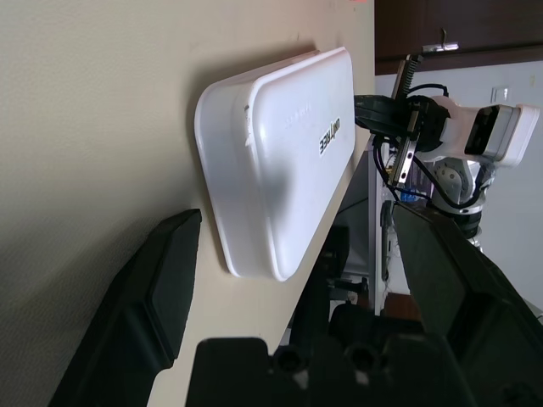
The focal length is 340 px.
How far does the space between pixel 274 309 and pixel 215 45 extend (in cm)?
15.9

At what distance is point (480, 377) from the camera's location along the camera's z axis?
0.071 metres

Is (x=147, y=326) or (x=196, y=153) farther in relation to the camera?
(x=196, y=153)

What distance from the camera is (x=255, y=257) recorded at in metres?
0.143

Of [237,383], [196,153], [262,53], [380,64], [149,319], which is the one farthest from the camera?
[380,64]

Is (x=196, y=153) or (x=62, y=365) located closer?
(x=62, y=365)

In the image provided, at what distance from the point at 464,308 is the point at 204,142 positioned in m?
0.096

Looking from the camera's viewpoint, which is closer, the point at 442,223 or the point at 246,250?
the point at 442,223

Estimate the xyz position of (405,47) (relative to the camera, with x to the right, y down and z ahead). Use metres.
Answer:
(0.847, -1.004, 2.115)

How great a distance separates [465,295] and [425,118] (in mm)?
366

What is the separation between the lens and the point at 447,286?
0.267ft

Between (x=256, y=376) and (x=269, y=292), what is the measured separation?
15.3cm

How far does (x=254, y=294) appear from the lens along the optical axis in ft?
0.618

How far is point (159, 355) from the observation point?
3.34 inches

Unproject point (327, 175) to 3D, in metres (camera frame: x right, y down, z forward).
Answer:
(0.034, -0.018, 0.208)

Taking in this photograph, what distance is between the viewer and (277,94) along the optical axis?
12.8cm

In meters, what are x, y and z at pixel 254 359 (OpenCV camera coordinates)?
(-0.003, 0.028, 0.061)

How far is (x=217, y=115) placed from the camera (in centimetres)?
11.9

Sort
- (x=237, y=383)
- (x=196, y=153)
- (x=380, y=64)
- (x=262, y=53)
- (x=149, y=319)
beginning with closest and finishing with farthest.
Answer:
(x=237, y=383) → (x=149, y=319) → (x=196, y=153) → (x=262, y=53) → (x=380, y=64)

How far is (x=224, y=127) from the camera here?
0.391 feet

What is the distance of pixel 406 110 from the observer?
403mm

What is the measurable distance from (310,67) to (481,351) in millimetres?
145

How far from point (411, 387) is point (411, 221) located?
0.062 meters
